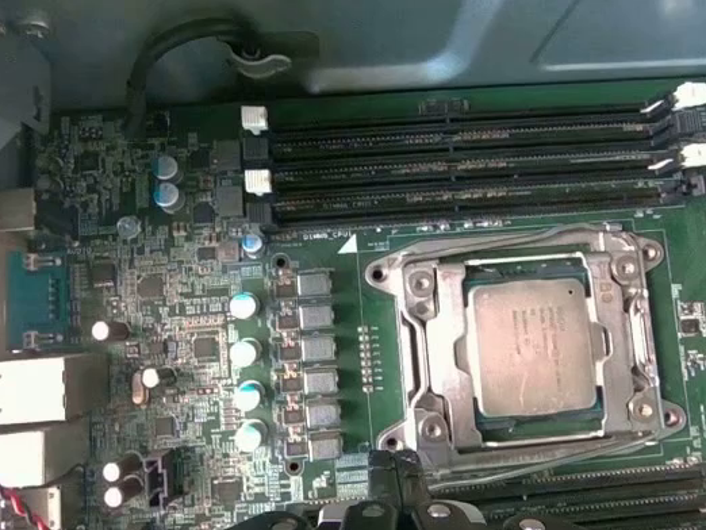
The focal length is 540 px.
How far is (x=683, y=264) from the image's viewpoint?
18.1 cm

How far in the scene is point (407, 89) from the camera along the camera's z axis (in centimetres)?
18.8

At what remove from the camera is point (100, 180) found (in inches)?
7.09

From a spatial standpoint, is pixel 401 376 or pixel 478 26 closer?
pixel 478 26

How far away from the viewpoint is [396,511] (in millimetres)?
106

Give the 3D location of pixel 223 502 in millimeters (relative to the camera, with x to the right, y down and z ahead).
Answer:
(-41, 75, 170)

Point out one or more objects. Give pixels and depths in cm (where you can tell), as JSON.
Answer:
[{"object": "cpu cover", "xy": [433, 340], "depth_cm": 17.0}, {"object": "green motherboard", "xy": [200, 284], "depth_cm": 17.7}, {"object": "red-black cable", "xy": [25, 513]}]

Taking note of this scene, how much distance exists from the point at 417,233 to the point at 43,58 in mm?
120

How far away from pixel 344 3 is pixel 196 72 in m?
0.054

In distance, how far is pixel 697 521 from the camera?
0.167 metres

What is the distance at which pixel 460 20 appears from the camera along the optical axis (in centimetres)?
15.3

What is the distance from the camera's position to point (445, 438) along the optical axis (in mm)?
169

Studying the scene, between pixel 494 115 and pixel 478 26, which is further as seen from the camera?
pixel 494 115

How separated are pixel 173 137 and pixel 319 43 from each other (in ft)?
0.195

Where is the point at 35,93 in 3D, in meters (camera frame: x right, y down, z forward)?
(-0.083, -0.045, 0.141)

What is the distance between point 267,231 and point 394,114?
2.34 inches

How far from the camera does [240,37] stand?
0.150m
